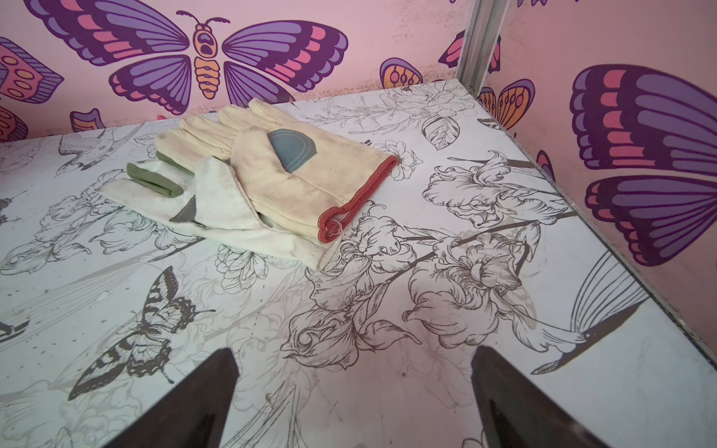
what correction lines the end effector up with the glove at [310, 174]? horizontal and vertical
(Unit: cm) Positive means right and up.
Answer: (-4.6, +1.1)
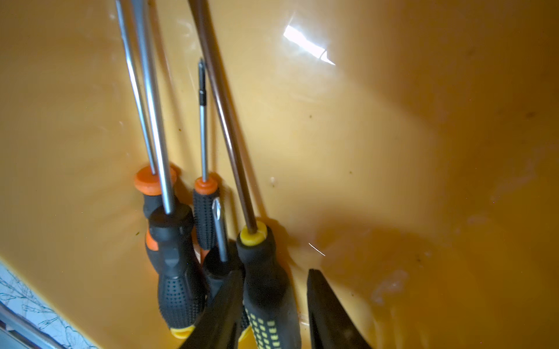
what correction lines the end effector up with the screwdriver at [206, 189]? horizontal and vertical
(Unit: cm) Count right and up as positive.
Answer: (-3.5, +3.7)
